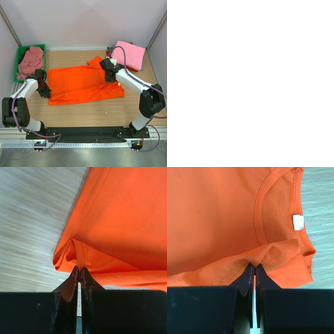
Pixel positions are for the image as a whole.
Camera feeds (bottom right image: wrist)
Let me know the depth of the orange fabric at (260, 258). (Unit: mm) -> Estimated at 149 mm.
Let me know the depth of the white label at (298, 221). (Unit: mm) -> Estimated at 234 mm.
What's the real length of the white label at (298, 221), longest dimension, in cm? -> It's 2.7 cm long.
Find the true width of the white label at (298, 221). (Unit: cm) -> Somewhere near 1.8 cm.
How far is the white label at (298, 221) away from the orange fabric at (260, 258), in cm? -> Somewhere around 12.2 cm.
